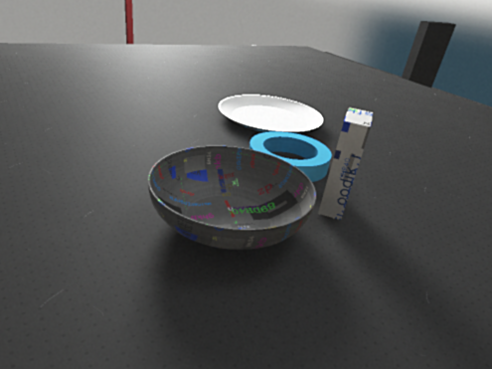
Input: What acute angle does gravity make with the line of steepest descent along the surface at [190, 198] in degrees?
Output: About 65 degrees.
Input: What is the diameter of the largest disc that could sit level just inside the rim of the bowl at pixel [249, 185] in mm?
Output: About 159 mm.
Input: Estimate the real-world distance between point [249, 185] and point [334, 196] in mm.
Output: About 95 mm.
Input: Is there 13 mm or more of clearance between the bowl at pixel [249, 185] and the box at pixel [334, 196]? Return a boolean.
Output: True
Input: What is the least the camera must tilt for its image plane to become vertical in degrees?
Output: About 29 degrees.
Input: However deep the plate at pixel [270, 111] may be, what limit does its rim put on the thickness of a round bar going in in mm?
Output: About 178 mm.
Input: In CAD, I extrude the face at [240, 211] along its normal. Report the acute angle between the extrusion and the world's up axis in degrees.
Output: About 0 degrees.
